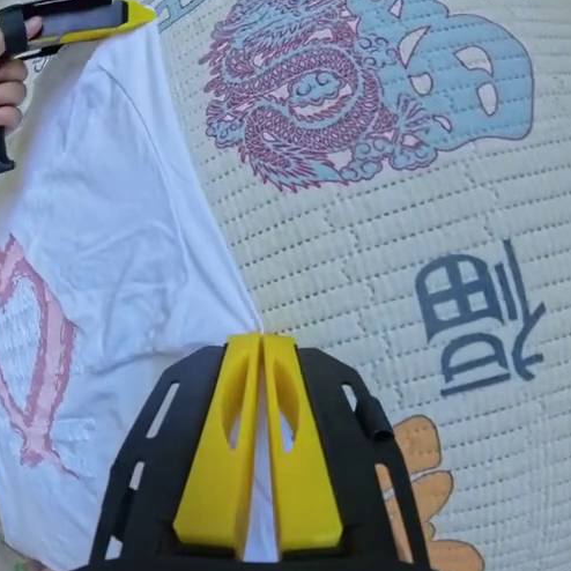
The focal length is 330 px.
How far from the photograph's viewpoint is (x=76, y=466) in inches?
9.27

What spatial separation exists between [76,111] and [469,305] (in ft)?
1.067

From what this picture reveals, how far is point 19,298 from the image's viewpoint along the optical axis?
260 millimetres

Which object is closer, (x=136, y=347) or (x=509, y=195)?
(x=509, y=195)

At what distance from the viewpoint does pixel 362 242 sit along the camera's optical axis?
0.158 m

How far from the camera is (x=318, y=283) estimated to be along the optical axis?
0.163m

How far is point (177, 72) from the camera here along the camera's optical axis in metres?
0.197

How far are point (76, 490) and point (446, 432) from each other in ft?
1.101

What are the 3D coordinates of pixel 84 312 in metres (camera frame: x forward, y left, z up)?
(0.220, 0.152, -0.016)

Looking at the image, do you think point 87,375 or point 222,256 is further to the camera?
point 87,375

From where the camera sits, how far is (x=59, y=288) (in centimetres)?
23.2

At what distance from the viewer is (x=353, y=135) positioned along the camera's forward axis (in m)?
0.160

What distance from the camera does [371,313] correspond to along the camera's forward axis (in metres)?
0.155

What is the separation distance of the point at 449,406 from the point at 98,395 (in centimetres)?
24.0

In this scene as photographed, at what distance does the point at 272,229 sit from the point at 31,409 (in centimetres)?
31.2

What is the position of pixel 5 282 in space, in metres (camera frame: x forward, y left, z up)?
(0.272, 0.297, 0.017)

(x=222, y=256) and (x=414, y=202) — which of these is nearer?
(x=414, y=202)

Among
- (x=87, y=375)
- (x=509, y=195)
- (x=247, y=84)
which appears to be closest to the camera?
(x=509, y=195)

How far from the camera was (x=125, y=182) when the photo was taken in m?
0.207

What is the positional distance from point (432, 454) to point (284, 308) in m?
0.108

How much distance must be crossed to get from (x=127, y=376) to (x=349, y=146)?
0.199 metres

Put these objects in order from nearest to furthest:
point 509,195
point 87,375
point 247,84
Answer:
point 509,195, point 247,84, point 87,375

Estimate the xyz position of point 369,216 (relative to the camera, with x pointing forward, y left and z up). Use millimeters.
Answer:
(157, -41, 34)
